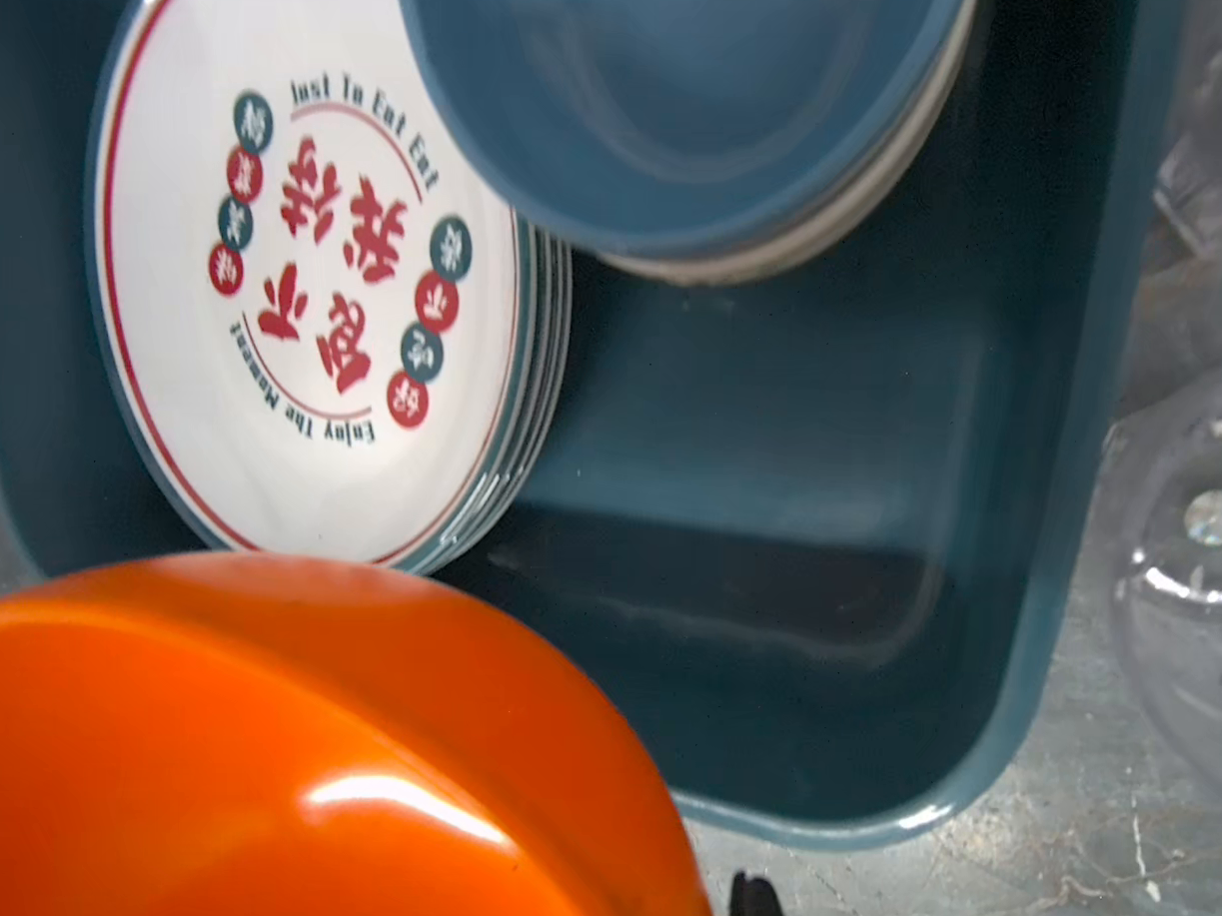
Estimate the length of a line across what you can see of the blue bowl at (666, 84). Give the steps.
Real span ~ 9.7 cm
Opposite edges: (432, 97), (911, 97)
Apparent span = 911 - 432 = 479 px
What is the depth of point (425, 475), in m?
0.223
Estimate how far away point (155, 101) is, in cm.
23.6
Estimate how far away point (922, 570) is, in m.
0.202
